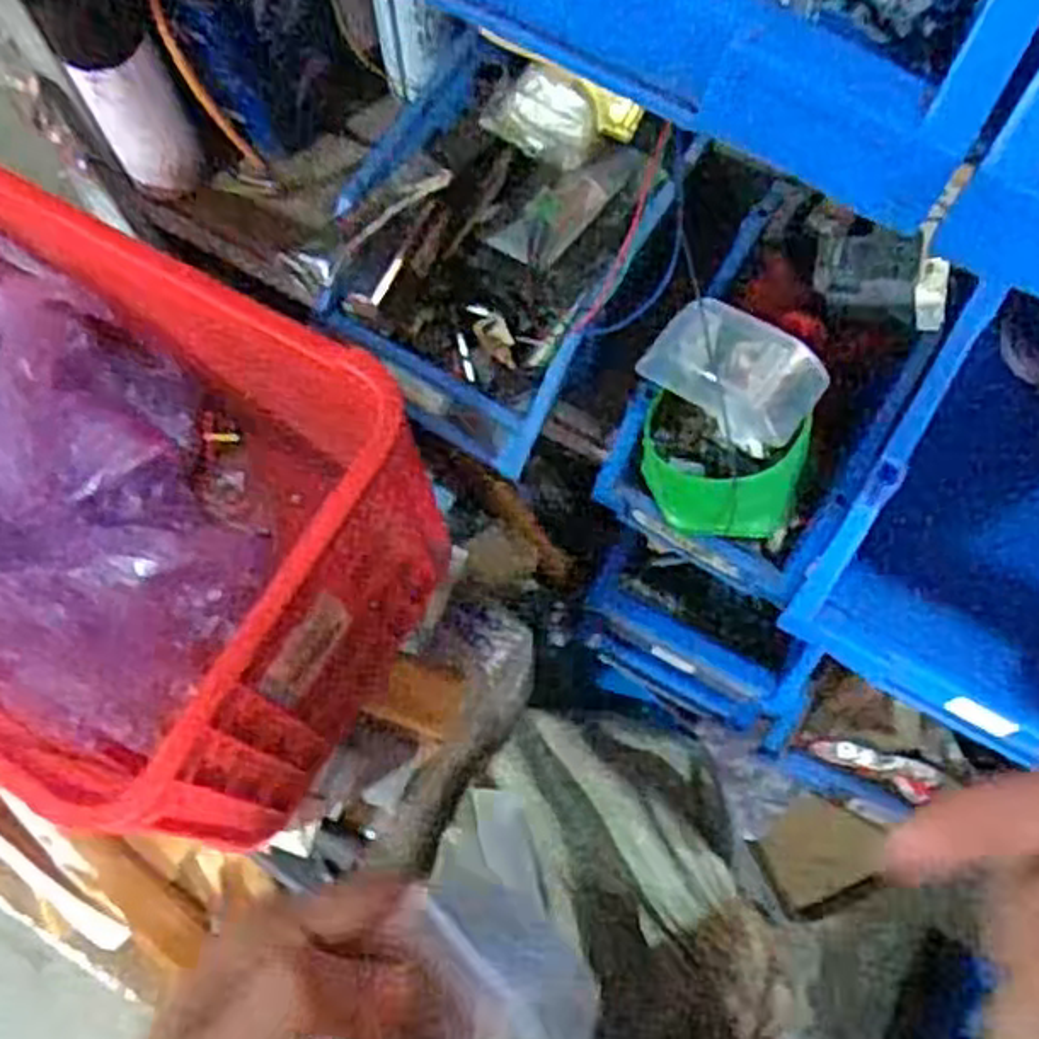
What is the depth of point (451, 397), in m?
0.745
